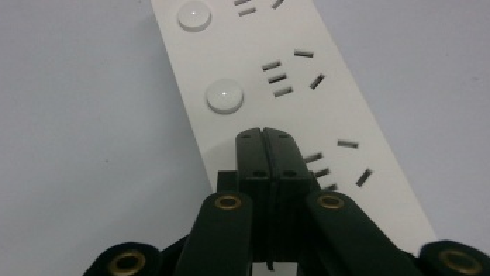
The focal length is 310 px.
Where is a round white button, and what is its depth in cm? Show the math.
Position in the image: (192, 24)
Edges: (178, 16), (210, 16)
Span in pixels = 210 - 178 = 32 px
True span ≈ 1.5 cm
Depth = focal length * true span / span in pixels = 310 * 1.5 / 32 = 14.5 cm
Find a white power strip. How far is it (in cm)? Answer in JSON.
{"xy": [262, 73], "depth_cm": 12.7}
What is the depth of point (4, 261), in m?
0.142
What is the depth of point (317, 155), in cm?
11.7
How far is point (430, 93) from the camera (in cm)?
15.2
